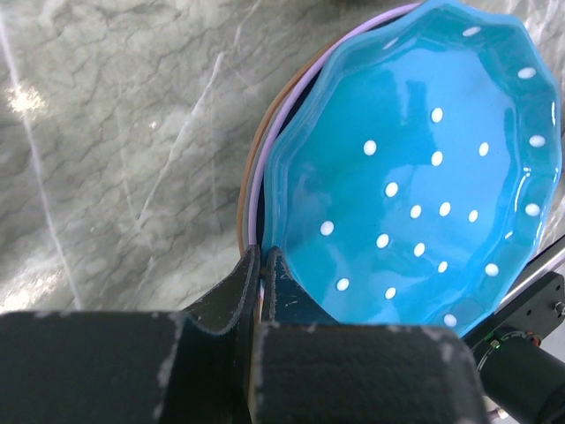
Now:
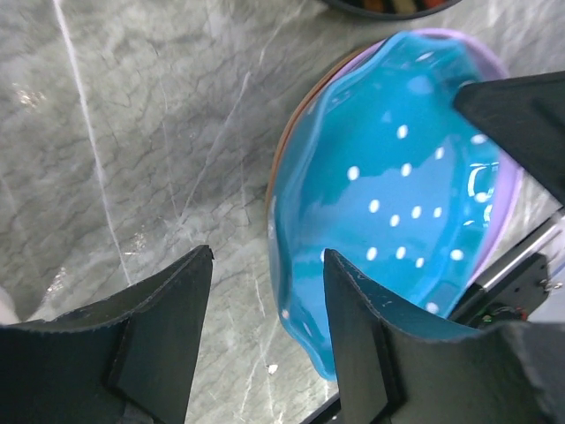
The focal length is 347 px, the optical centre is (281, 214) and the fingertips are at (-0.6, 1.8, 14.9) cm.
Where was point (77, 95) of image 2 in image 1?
[7, 70]
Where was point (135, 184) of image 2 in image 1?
[82, 179]
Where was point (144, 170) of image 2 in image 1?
[93, 163]
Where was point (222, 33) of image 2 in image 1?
[189, 4]
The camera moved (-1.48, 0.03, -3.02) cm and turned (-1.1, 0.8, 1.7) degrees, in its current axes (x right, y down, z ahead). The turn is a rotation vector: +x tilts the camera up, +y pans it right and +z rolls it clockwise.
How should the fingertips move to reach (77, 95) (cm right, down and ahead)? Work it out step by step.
In image 1: (7, 70)
Lens distortion: small
Without the rotation = (7, 70) rotated by (1.1, -0.8, -1.7) degrees = (-8, 69)
Shift in x = -8 − 77 = -85 px
Pixels from centre = -8 − 281 = -289 px
Depth = (focal length × move right − pixels from centre × move ahead) ÷ shift = (347 × (-1.48) − (-289) × (-3.02)) ÷ (-85) = (-513.56 − 872.78) ÷ (-85) = -1386.34 ÷ (-85) = 16.3 cm
Right of the camera ≈ -9.7 cm
Down from the camera ≈ -5.7 cm
Offset = (right, down, depth) − fingertips = (-9.7, -5.7, 16.3) − (-0.6, 1.8, 14.9) = (-9.1, -7.5, 1.4) cm
Between the fingers? no
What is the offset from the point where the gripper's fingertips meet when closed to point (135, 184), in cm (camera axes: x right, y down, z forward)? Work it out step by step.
In image 1: (82, 179)
Lens distortion: small
Without the rotation = (82, 179) rotated by (1.1, -0.8, -1.7) degrees = (74, 178)
Shift in x = 74 − 135 = -61 px
Pixels from centre = 74 − 281 = -207 px
Depth = (focal length × move right − pixels from centre × move ahead) ÷ shift = (347 × (-1.48) − (-207) × (-3.02)) ÷ (-61) = (-513.56 − 625.14) ÷ (-61) = -1138.7 ÷ (-61) = 18.7 cm
Right of the camera = (x − centre x) × depth ÷ focal length = (135 − 281) × 18.7 ÷ 347 = -7.9 cm
Down from the camera = (y − centre y) × depth ÷ focal length = (184 − 214) × 18.7 ÷ 347 = -1.6 cm
Offset = (right, down, depth) − fingertips = (-7.9, -1.6, 18.7) − (-0.6, 1.8, 14.9) = (-7.3, -3.4, 3.8) cm
Between the fingers? no
